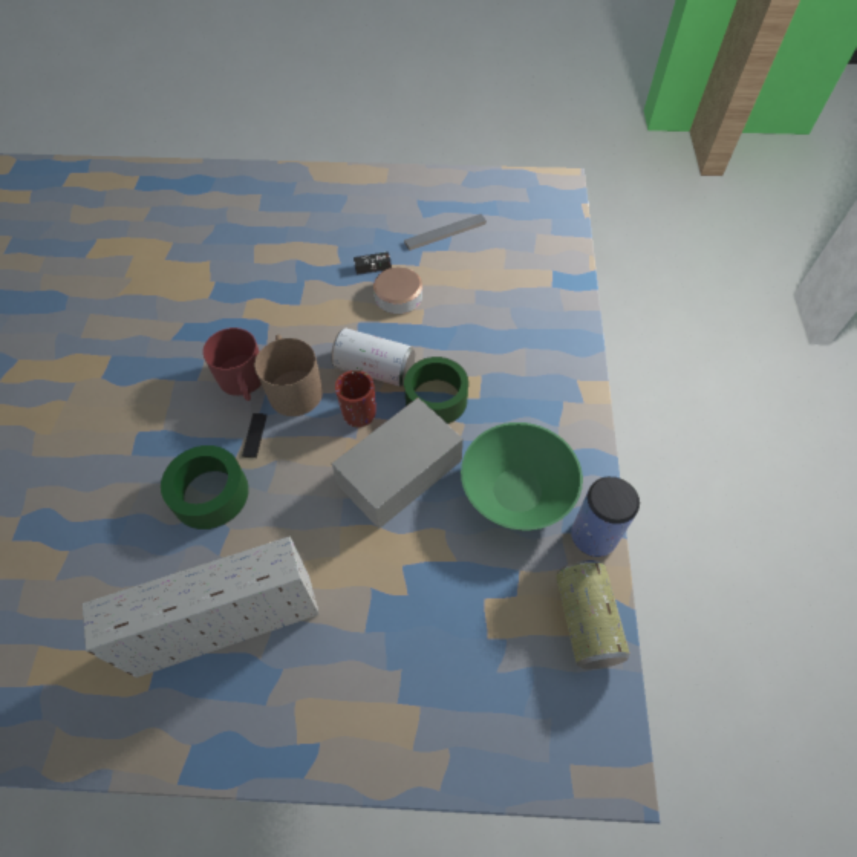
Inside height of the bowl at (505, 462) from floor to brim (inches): 2.1
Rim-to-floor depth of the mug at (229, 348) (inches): 2.6
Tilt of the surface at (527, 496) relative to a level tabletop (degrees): 0
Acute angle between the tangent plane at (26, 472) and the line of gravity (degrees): 90
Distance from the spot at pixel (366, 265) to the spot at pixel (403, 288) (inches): 3.9
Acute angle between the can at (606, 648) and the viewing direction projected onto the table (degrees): 6
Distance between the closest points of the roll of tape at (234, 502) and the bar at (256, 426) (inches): 0.7
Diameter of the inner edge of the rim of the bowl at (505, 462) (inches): 6.4
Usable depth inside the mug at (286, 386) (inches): 3.1
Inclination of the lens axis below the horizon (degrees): 58
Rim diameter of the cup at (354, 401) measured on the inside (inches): 2.0
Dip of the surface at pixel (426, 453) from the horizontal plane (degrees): 1
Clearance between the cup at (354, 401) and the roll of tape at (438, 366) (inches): 1.8
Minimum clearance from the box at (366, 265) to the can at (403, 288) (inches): 1.0
